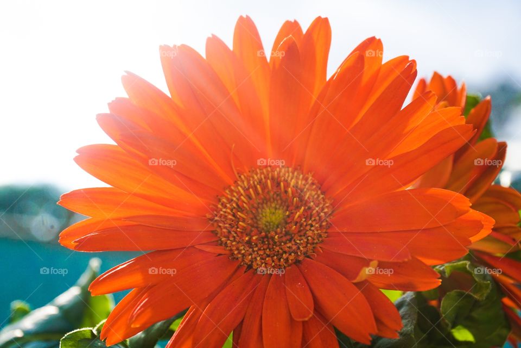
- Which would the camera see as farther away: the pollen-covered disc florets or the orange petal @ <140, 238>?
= pollen-covered disc florets
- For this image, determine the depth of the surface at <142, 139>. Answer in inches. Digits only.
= 5.5
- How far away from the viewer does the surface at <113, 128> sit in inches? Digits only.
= 5.5
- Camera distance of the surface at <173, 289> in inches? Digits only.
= 5.3
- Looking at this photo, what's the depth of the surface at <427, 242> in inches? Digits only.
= 5.1
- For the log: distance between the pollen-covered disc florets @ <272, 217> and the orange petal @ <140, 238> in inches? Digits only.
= 1.4
